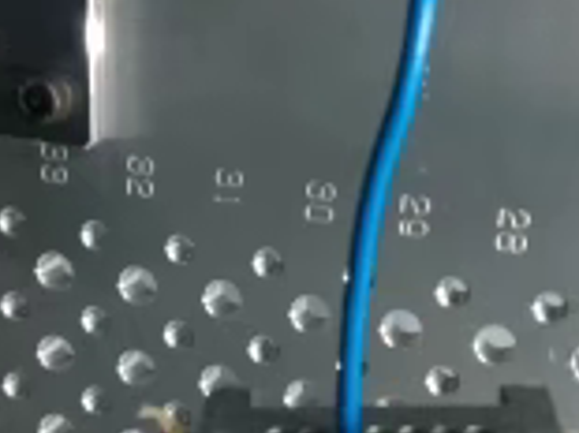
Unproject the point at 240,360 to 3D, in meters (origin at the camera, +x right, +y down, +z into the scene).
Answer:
(-0.011, 0.032, 0.247)

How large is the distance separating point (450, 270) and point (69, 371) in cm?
9.4

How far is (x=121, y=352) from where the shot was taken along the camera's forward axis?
256 millimetres

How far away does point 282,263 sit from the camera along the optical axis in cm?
23.9

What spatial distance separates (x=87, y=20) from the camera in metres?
0.23

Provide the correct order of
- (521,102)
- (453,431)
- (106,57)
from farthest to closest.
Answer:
(106,57) > (521,102) > (453,431)

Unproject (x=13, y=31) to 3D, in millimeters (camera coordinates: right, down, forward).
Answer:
(-56, -37, 239)

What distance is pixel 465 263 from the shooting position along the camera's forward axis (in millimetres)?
226

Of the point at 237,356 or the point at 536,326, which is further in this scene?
the point at 237,356

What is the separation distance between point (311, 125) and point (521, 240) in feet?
0.16

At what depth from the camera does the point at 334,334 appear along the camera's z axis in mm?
239

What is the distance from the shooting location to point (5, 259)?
25.9 cm

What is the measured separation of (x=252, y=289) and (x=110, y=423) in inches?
2.00

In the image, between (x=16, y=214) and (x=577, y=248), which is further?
(x=16, y=214)

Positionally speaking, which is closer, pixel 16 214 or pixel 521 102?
pixel 521 102

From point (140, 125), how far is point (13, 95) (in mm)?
27

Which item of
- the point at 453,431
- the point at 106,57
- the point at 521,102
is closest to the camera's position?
the point at 453,431

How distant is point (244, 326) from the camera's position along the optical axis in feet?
0.80

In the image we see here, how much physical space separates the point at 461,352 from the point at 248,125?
64mm

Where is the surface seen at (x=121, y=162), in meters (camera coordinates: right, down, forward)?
(-0.036, -0.011, 0.244)

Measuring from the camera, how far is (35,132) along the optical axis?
242 millimetres

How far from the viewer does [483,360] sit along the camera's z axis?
0.23 metres
